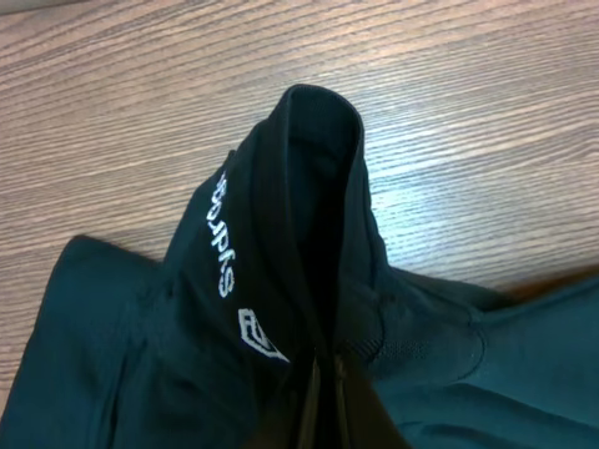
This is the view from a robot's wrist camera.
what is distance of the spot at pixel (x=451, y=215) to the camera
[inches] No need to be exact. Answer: 11 in
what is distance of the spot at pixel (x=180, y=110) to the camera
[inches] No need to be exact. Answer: 11 in
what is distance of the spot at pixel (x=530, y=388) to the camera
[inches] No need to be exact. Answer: 10 in
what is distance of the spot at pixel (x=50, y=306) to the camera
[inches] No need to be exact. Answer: 11 in
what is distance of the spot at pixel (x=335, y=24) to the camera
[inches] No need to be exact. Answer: 11 in
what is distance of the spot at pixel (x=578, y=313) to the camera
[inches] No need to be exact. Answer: 10 in
